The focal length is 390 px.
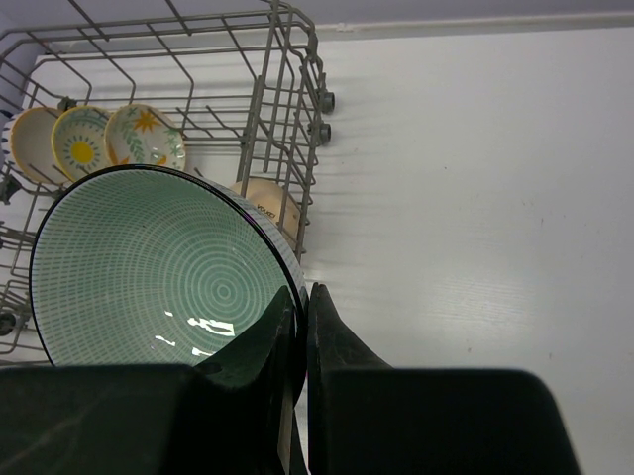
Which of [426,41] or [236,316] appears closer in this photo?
[236,316]

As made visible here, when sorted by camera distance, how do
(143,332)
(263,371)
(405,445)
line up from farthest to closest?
1. (143,332)
2. (263,371)
3. (405,445)

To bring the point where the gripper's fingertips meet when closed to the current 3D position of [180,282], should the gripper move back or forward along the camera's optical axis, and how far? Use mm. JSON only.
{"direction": "forward", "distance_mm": 29}

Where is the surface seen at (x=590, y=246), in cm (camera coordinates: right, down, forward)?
(33.3, 0.8, 47.4)

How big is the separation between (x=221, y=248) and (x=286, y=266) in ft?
0.191

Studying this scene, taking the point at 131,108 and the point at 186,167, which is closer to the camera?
the point at 131,108

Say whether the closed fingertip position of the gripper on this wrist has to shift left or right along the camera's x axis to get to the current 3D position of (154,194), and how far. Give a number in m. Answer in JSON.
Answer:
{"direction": "left", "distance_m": 0.058}

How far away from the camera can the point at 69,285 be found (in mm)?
156

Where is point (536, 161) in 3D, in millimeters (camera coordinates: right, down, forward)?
(287, -104, 512)

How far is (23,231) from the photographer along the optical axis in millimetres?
610

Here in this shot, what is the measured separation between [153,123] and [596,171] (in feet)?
1.974

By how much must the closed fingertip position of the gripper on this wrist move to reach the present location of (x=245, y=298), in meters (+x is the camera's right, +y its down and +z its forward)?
(-0.028, 0.007, 0.026)

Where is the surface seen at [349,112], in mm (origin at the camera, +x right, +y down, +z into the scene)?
(45, -191, 584)

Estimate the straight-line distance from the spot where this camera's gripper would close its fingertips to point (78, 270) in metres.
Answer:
0.092

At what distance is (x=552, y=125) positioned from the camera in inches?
20.45

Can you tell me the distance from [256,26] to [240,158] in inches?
7.15

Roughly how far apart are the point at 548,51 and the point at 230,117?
1.558 feet

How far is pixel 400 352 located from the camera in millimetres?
488

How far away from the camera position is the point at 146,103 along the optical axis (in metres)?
0.666

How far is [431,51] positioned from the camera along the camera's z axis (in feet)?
1.908

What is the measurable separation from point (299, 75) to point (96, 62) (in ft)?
1.302

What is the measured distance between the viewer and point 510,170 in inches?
20.31

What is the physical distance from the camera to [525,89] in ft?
1.766

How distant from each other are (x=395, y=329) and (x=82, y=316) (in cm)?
39.7

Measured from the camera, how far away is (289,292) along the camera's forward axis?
0.128 meters

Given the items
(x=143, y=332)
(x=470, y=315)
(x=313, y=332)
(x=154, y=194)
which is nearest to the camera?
(x=313, y=332)
